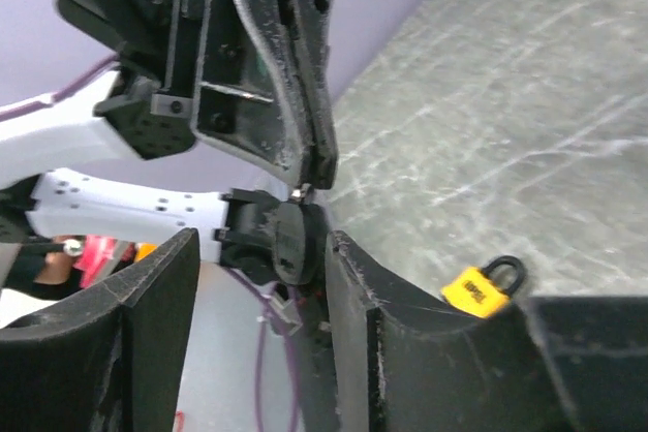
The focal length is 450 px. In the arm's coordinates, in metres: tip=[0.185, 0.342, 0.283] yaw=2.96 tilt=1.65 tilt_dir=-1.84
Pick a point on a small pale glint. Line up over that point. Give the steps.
Small pale glint: pixel (300, 188)
Spot straight below the gripper: (623, 423)
Error right in the picture: about 0.016 m (measured parallel to the ground, though from here the point appears left of the landing spot)
Error up in the picture: about 0.012 m
Picture right, in the arm's axes = (cos(yaw), sin(yaw)) = (cos(2.96), sin(2.96)) = (-0.984, 0.181)
Picture up, in the arm's axes = (-sin(yaw), cos(yaw)) = (-0.181, -0.984)
Move = error right * picture right + error up * picture up = 0.016 * (-0.984, 0.181) + 0.012 * (-0.181, -0.984) = (-0.018, -0.009) m
Goal = tip + move = (0.185, 0.342) + (-0.018, -0.009) = (0.167, 0.333) m
Distance to move = sqrt((-0.018)^2 + (-0.009)^2) = 0.02012 m
Already lined up (within 0.02 m)? 0.02012 >= 0.02, so no
